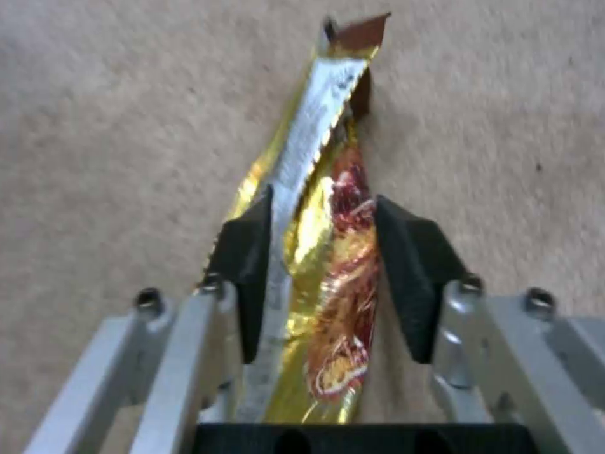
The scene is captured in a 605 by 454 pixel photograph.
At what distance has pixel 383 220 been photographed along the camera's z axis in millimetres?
122

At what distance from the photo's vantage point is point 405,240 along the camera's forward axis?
102mm

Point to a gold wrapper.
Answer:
(314, 277)

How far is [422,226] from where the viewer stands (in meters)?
0.106

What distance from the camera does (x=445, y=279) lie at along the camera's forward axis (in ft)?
0.285

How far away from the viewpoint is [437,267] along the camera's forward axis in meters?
0.091

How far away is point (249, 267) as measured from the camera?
0.092 m
